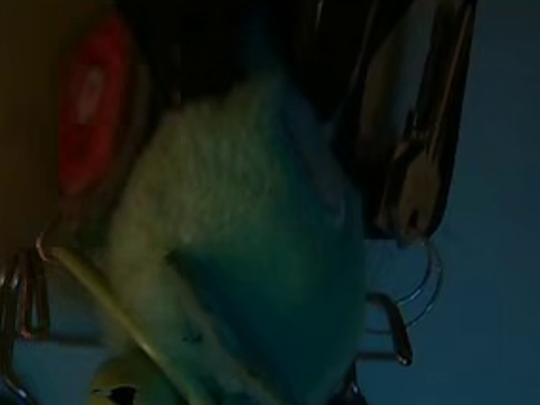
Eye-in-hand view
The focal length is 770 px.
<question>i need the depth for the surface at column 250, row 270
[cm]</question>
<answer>8.1 centimetres</answer>
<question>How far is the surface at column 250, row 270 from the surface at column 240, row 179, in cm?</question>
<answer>1.0 centimetres</answer>
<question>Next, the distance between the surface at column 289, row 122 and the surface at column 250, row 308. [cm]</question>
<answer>2.0 centimetres</answer>
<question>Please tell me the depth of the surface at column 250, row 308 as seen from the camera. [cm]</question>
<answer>8.2 centimetres</answer>
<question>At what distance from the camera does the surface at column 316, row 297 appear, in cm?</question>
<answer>8.5 centimetres</answer>
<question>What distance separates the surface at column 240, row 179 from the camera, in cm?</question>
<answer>7.9 centimetres</answer>
